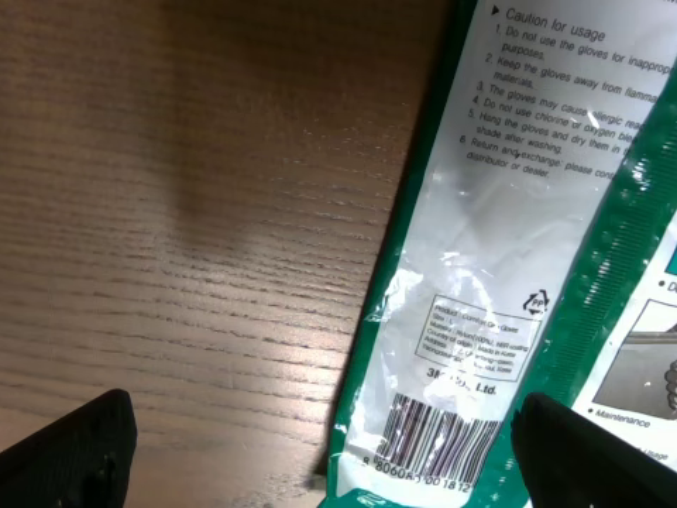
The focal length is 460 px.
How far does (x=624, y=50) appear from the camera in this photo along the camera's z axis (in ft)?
0.374

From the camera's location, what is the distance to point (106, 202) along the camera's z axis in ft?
0.431

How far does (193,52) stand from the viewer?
119 millimetres

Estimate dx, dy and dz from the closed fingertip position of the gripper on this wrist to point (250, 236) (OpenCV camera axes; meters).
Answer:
(-0.022, -0.039, 0.042)

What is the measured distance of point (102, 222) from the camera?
0.438ft

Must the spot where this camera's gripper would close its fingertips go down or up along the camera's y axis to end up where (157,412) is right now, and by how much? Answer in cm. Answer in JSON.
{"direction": "down", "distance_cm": 2.2}

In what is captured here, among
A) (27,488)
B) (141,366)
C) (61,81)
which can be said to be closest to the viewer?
(27,488)

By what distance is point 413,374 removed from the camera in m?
0.146

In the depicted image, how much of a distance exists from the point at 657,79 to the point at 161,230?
0.139m

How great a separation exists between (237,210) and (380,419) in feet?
0.270

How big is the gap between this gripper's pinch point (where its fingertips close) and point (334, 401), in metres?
0.065

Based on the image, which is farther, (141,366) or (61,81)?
(141,366)

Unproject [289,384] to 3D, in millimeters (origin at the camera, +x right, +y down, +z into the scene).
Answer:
(-17, 44, 155)

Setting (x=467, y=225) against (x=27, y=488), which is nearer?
(x=27, y=488)

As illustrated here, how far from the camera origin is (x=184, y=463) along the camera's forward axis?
165mm

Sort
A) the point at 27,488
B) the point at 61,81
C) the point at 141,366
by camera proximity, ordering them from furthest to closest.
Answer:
1. the point at 141,366
2. the point at 61,81
3. the point at 27,488

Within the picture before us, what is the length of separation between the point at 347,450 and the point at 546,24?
0.139 metres

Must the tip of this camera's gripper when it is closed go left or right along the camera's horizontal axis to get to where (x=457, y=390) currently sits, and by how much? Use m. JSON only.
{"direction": "right", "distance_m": 0.042}

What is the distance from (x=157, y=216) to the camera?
5.26 inches

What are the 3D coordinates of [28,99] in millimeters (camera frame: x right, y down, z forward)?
(-85, -42, 121)

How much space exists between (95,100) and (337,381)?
0.113 m

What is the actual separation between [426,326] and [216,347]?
2.68 inches

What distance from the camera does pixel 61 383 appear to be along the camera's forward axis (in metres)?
0.152

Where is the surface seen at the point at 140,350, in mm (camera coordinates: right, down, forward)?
(-66, 32, 149)

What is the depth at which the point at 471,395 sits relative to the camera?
147 mm

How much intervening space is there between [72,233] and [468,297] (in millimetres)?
120

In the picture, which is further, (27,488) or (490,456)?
(490,456)
